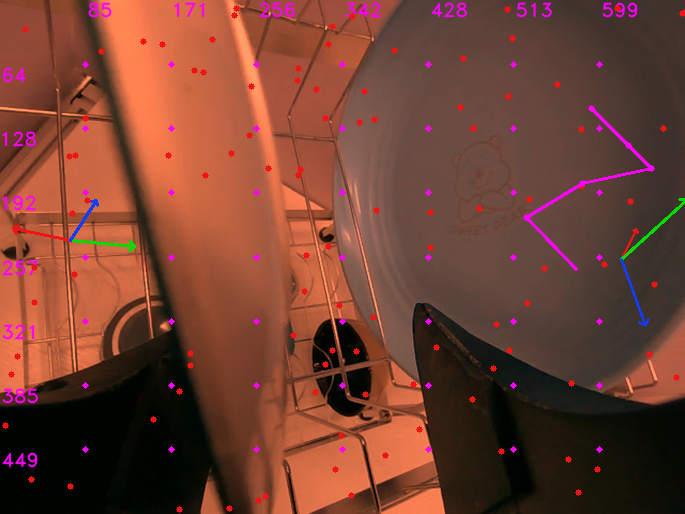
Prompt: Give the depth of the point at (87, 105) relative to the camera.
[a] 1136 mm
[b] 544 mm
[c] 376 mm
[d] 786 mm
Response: [b] 544 mm

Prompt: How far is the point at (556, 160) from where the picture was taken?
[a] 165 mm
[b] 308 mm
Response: [a] 165 mm

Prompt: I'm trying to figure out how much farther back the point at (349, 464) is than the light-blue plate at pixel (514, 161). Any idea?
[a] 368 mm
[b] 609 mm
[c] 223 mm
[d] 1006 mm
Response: [a] 368 mm

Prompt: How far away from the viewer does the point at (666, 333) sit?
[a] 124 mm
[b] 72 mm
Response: [a] 124 mm

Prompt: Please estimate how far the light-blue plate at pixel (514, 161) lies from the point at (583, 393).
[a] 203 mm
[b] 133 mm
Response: [b] 133 mm

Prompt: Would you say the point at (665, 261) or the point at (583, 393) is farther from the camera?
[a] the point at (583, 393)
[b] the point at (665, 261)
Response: [b] the point at (665, 261)

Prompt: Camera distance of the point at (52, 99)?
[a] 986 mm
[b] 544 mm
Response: [b] 544 mm

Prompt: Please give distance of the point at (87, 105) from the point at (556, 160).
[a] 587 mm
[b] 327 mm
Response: [a] 587 mm

